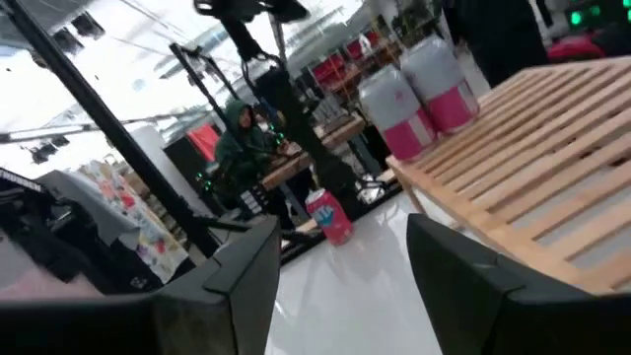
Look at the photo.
Measure the straight-line distance from the shelf at (533, 148) to point (390, 213).
Options: 44 centimeters | 13 centimeters | 24 centimeters
44 centimeters

Please report how much more distance separates the camera from point (300, 157) than from point (390, 213).
Options: 151 centimeters | 60 centimeters | 241 centimeters | 95 centimeters
151 centimeters

What distance is point (222, 50) from the camera at?
Options: 457 centimeters | 931 centimeters | 652 centimeters
457 centimeters

